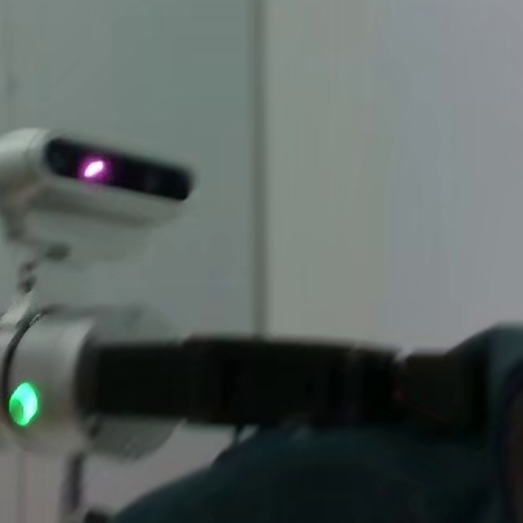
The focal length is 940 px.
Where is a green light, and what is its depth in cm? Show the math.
Pixel: (24, 402)
Edges: (23, 383), (23, 425)
Size in the image = 425 - 383 = 42 px
True size ≈ 1.7 cm
Depth = focal length * true size / size in the image = 940 * 1.7 / 42 = 38.0 cm
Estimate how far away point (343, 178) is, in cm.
97.5
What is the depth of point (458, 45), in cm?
75.5
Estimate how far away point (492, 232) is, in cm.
72.4
